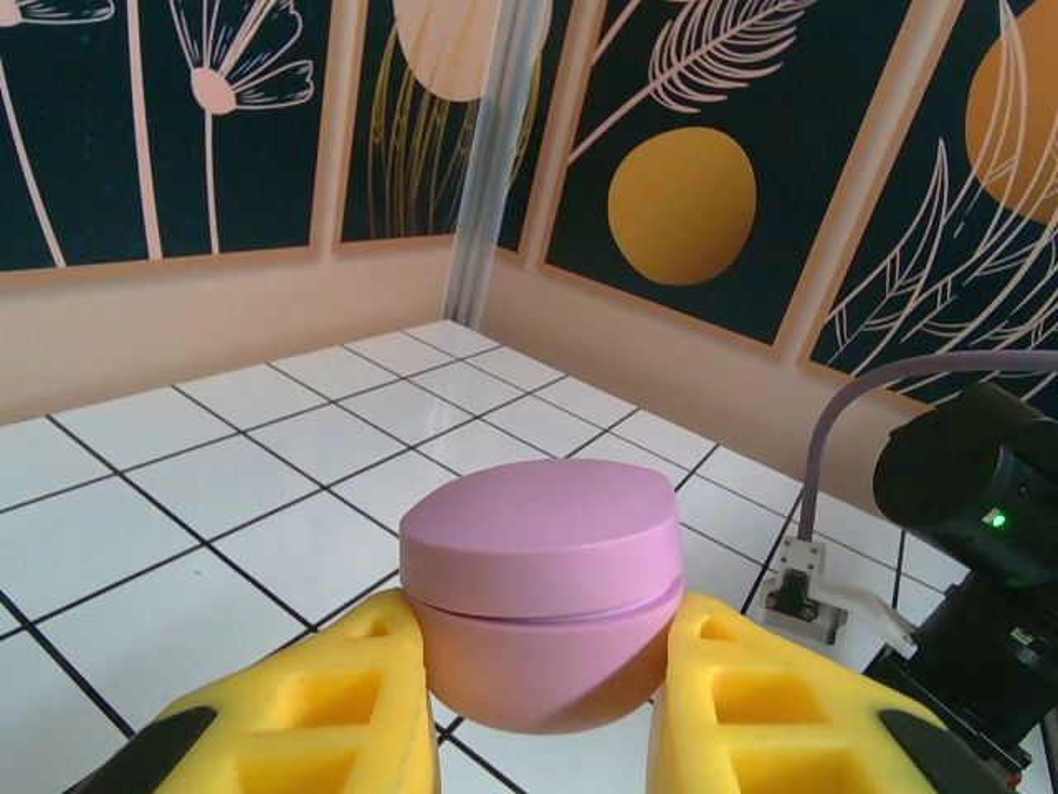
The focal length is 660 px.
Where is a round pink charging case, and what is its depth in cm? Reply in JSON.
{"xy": [541, 566], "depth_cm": 7.4}
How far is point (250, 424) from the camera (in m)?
0.55
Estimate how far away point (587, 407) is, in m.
0.74
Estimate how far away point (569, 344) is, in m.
0.87
